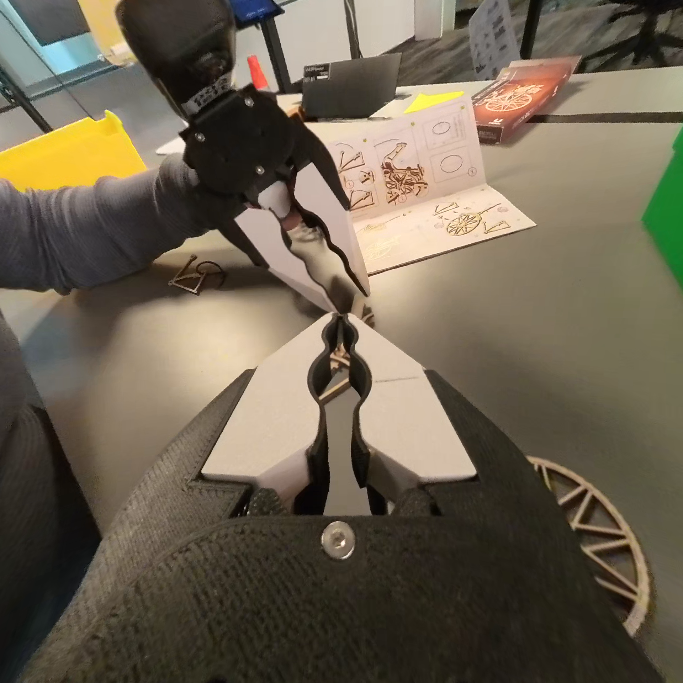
how far the yellow bin at (74, 148) from the folded instruction sheet at (425, 192)
Report lengths in cm. A rough figure will do.
=> 50 centimetres
If you measured from the camera, would the spot at (272, 148) or the model box at (517, 100) be closer?
=> the spot at (272, 148)
Checking: how far is the folded instruction sheet at (425, 192) from my camera right now? Report lengths in cm. A rough figure will do.
=> 30 centimetres
What's the camera depth reading for the yellow bin at (74, 148)? Report lengths in cm. A rough figure will do.
=> 41 centimetres
